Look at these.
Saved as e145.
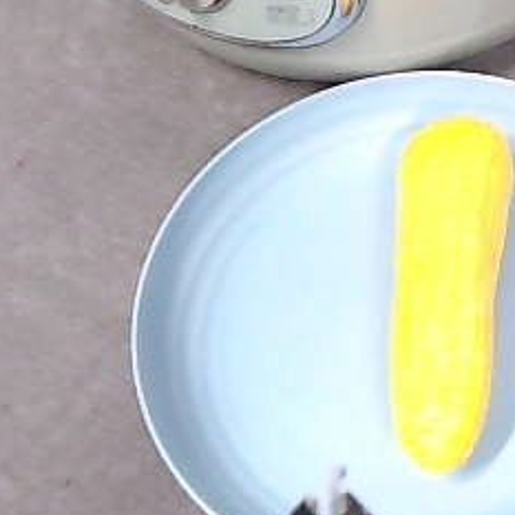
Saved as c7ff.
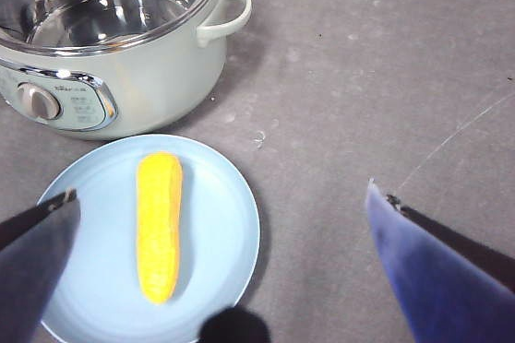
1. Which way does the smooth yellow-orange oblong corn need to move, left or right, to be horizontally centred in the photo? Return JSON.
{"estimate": "right"}
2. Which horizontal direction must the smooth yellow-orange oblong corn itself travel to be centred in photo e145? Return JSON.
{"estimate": "left"}
